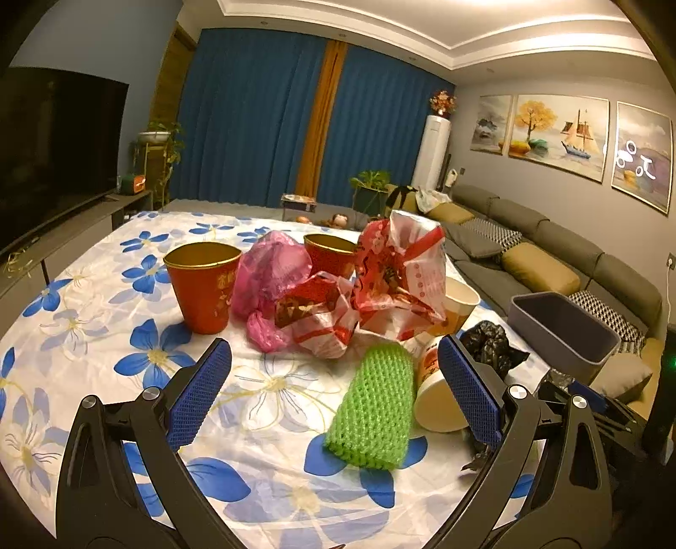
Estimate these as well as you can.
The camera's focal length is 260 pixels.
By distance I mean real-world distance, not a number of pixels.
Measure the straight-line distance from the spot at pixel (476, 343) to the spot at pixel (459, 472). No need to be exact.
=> Approximately 6 inches.
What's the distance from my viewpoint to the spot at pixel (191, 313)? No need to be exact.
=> Approximately 9 inches.
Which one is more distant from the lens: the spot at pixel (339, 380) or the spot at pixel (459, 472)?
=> The spot at pixel (339, 380).
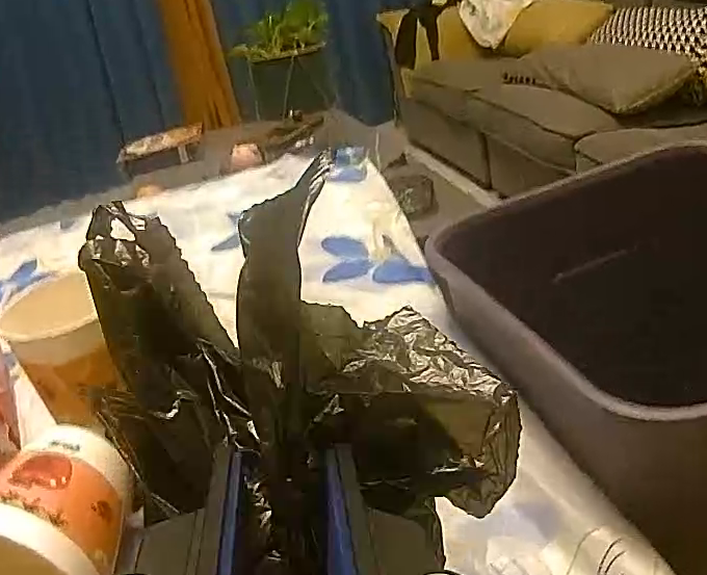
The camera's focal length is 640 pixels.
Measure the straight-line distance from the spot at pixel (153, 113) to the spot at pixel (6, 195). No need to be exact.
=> Approximately 35 inches.
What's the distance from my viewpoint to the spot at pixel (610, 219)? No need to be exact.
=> Approximately 16 inches.
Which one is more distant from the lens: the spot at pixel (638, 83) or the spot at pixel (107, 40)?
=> The spot at pixel (107, 40).
